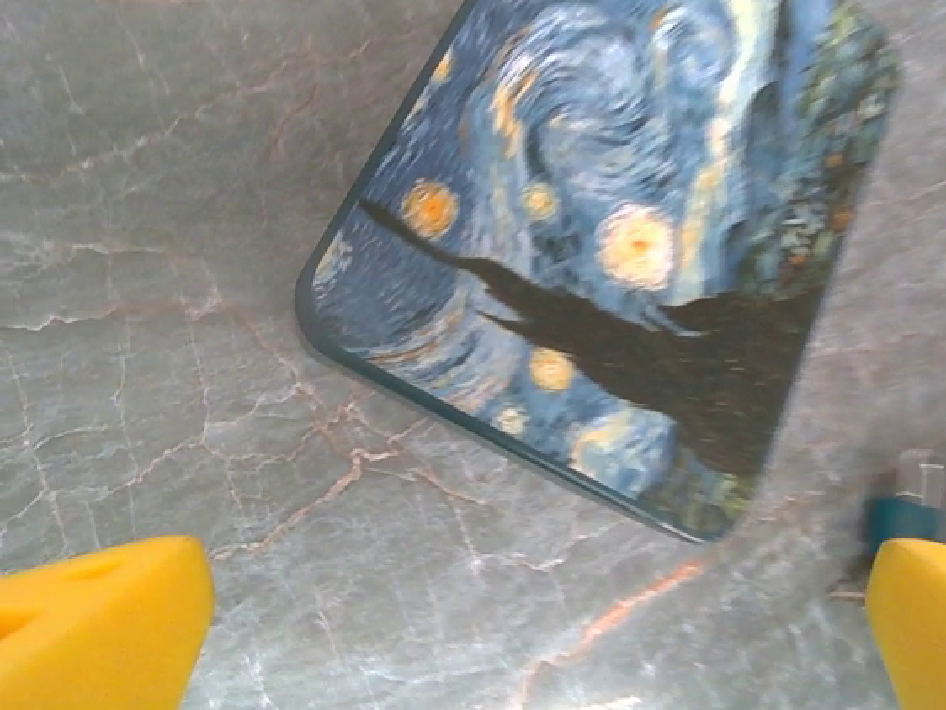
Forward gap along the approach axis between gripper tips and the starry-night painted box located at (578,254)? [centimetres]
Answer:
Approximately 9 centimetres
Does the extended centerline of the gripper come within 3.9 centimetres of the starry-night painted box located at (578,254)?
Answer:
Yes
